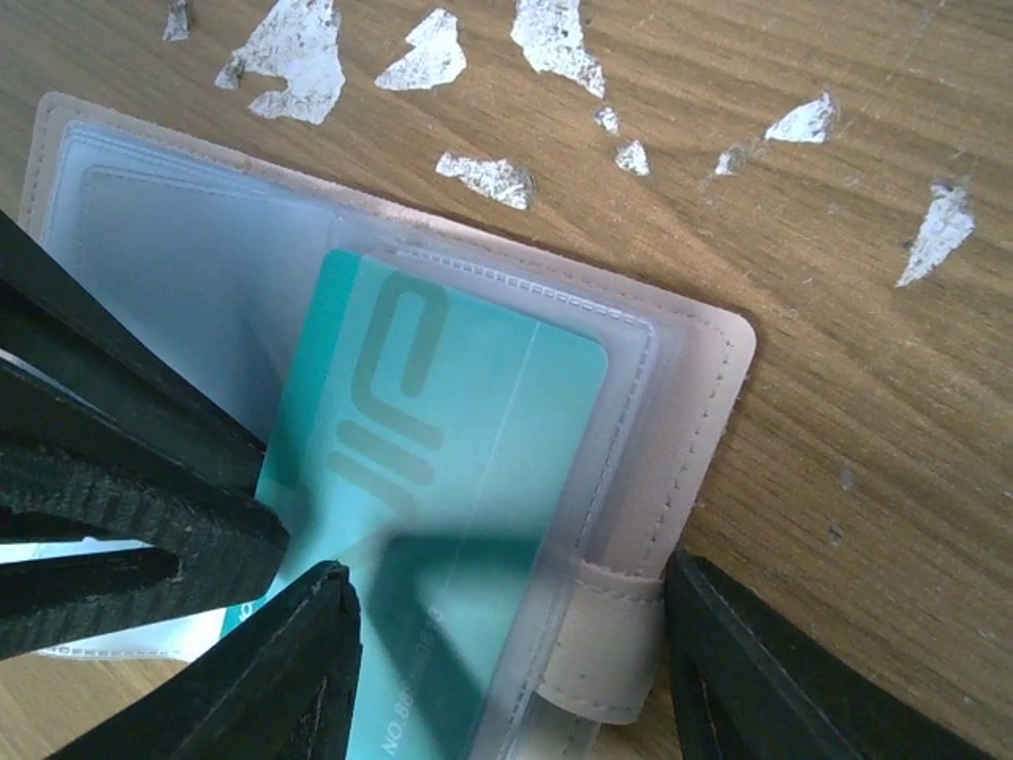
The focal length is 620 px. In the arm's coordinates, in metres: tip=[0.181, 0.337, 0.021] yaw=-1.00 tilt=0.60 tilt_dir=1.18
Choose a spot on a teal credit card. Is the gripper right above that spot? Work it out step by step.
Teal credit card: pixel (434, 415)
Going straight down, the gripper lands at: (512, 595)
Error right in the picture ≈ -0.011 m
Error up in the picture ≈ 0.027 m
Picture right, in the arm's axes = (cos(yaw), sin(yaw)) = (cos(-1.00), sin(-1.00)) = (0.540, -0.841)
Picture up, in the arm's axes = (-sin(yaw), cos(yaw)) = (0.841, 0.540)
Move = error right × picture right + error up × picture up = -0.011 × (0.540, -0.841) + 0.027 × (0.841, 0.540) = (0.017, 0.024) m
Target = tip + move = (0.181, 0.337) + (0.017, 0.024) = (0.198, 0.361) m
Length of the move = √(0.017² + 0.024²) = 0.029 m
Lined up (within 0.02 m)? 0.029 ≥ 0.02, so no
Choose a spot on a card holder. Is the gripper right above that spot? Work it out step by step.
Card holder: pixel (201, 241)
Going straight down, the gripper lands at: (512, 595)
Error right in the picture ≈ -0.072 m
Error up in the picture ≈ 0.064 m
Picture right, in the arm's axes = (cos(yaw), sin(yaw)) = (cos(-1.00), sin(-1.00)) = (0.540, -0.841)
Picture up, in the arm's axes = (-sin(yaw), cos(yaw)) = (0.841, 0.540)
Move = error right × picture right + error up × picture up = -0.072 × (0.540, -0.841) + 0.064 × (0.841, 0.540) = (0.015, 0.095) m
Target = tip + move = (0.181, 0.337) + (0.015, 0.095) = (0.196, 0.432) m
Length of the move = √(0.015² + 0.095²) = 0.096 m
Lined up (within 0.02 m)? 0.096 ≥ 0.02, so no
